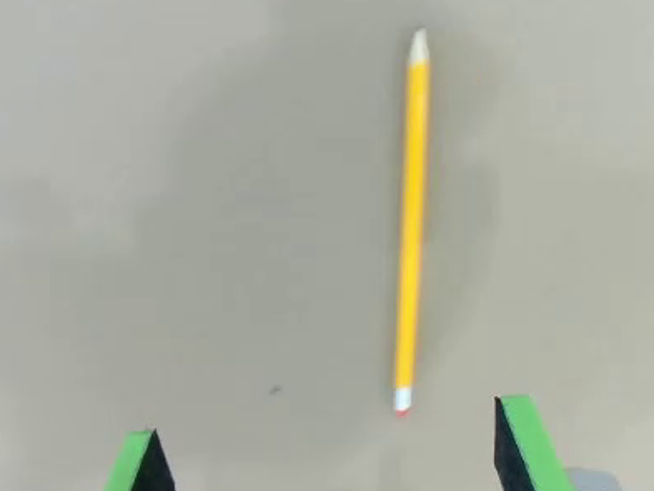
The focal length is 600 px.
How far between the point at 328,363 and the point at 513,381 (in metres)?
0.10

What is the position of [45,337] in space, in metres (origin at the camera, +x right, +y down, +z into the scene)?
(-0.146, 0.047, 0.288)

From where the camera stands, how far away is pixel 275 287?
0.913 feet

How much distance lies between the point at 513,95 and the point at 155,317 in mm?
195

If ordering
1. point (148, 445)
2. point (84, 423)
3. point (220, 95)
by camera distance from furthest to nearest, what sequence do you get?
point (84, 423), point (220, 95), point (148, 445)

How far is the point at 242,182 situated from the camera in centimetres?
26.2

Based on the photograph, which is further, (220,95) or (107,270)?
(107,270)

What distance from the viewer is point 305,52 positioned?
24.4cm

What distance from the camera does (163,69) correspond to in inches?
9.66

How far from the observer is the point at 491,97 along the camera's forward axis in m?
0.25

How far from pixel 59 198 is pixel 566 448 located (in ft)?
0.98

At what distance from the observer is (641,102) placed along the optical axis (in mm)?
248

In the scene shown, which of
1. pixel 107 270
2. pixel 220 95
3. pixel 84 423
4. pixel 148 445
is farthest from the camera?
pixel 84 423

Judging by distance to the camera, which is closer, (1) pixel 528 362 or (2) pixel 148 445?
(2) pixel 148 445

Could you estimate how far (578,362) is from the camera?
0.961ft

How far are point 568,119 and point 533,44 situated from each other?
3.7 centimetres

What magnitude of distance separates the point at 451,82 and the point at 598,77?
6.9 cm

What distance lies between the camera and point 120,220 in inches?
10.52

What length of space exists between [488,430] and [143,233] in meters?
0.20

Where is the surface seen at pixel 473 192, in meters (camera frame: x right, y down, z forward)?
(0.065, -0.024, 0.263)

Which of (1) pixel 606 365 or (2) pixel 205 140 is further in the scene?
(1) pixel 606 365

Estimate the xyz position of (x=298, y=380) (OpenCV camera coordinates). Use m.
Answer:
(-0.014, 0.067, 0.295)

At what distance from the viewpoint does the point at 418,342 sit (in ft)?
0.95
